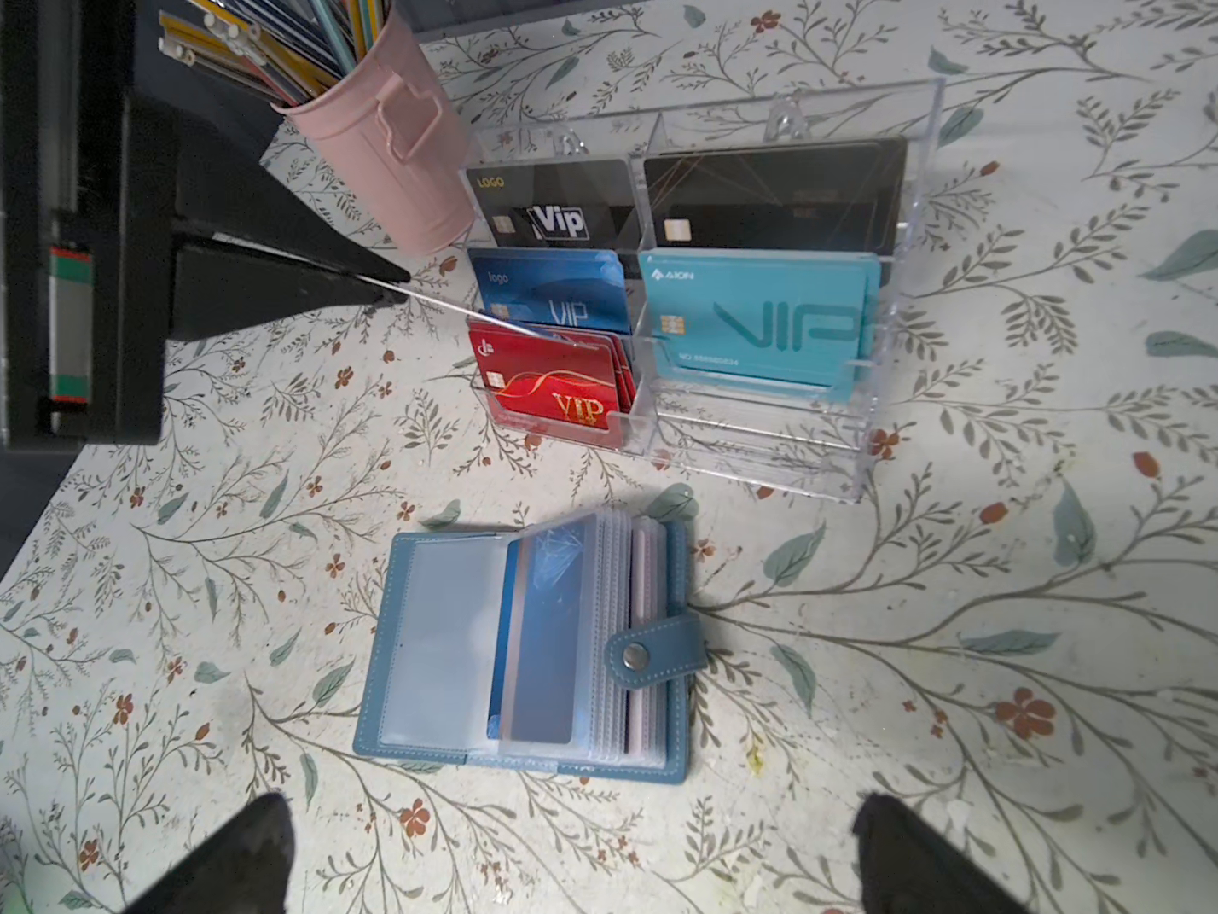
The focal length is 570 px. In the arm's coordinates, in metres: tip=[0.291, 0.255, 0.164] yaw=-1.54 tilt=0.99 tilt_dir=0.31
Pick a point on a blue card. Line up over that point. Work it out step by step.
Blue card: at (542, 286)
Spot straight below the gripper: (725, 817)
Offset right in the image ≈ -0.048 m
Offset up in the image ≈ 0.213 m
Image right, in the arm's axes = (cos(yaw), sin(yaw)) = (cos(-1.54), sin(-1.54)) = (0.031, -1.000)
Image up, in the arm's axes = (-sin(yaw), cos(yaw)) = (1.000, 0.031)
Move = offset right × image right + offset up × image up = -0.048 × (0.031, -1.000) + 0.213 × (1.000, 0.031) = (0.212, 0.055) m
Goal = tip + move = (0.291, 0.255) + (0.212, 0.055) = (0.503, 0.310) m
Distance to move = √(0.212² + 0.055²) = 0.219 m
Lined up already (within 0.02 m)? 0.219 ≥ 0.02, so no
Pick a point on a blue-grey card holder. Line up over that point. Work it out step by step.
Blue-grey card holder: at (422, 716)
Spot straight below the gripper: (725, 817)
Offset right in the image ≈ -0.131 m
Offset up in the image ≈ 0.040 m
Image right, in the arm's axes = (cos(yaw), sin(yaw)) = (cos(-1.54), sin(-1.54)) = (0.031, -1.000)
Image up, in the arm's axes = (-sin(yaw), cos(yaw)) = (1.000, 0.031)
Move = offset right × image right + offset up × image up = -0.131 × (0.031, -1.000) + 0.040 × (1.000, 0.031) = (0.036, 0.132) m
Goal = tip + move = (0.291, 0.255) + (0.036, 0.132) = (0.327, 0.387) m
Distance to move = √(0.036² + 0.132²) = 0.137 m
Lined up already (within 0.02 m)? 0.137 ≥ 0.02, so no
